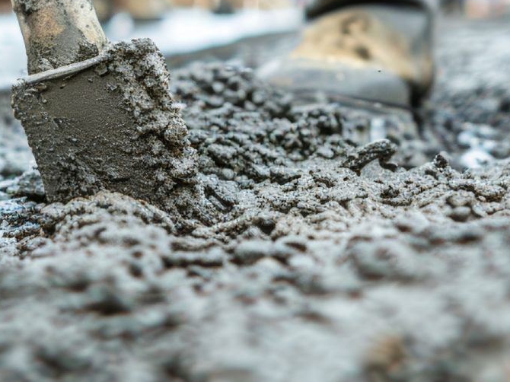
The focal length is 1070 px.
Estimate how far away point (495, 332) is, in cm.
61.0
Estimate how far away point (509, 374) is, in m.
0.594
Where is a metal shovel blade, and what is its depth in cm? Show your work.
Pixel: (109, 127)
Edges: (17, 84), (196, 170)
Size in pixels = √((196 − 17)² + (170 − 84)²) = 199 px
Actual size ≈ 15.4 cm
Depth = focal length × actual size / size in pixels = 1070 × 15.4 / 199 = 82.8 cm
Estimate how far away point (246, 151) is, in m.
0.925
